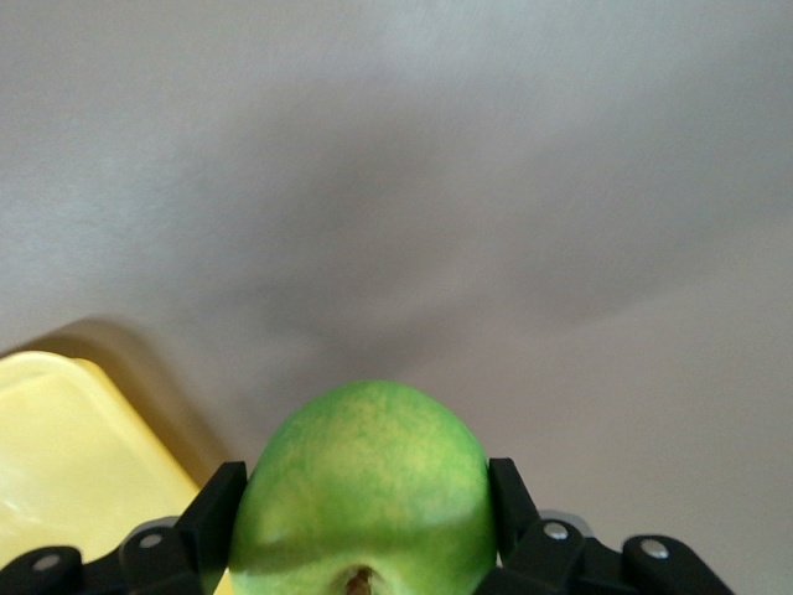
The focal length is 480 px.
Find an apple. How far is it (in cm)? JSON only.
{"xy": [361, 451], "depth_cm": 12.7}
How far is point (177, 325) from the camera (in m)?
0.293
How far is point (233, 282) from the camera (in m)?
0.279
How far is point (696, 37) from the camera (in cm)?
21.4
